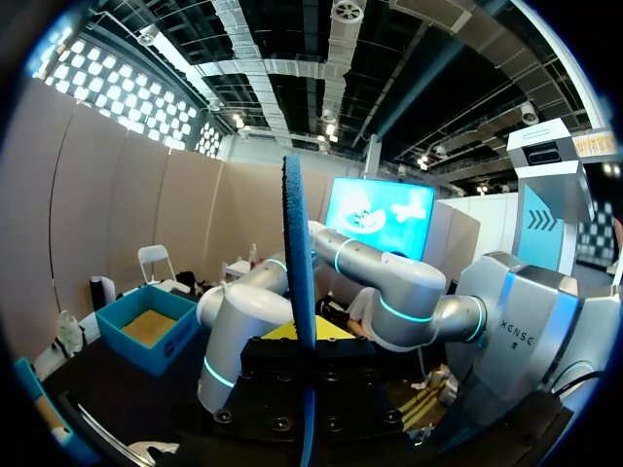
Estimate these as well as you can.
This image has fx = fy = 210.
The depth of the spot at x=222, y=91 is 4.48 m.
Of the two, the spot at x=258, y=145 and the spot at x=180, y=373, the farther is the spot at x=258, y=145.
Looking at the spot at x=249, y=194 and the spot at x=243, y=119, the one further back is the spot at x=243, y=119.
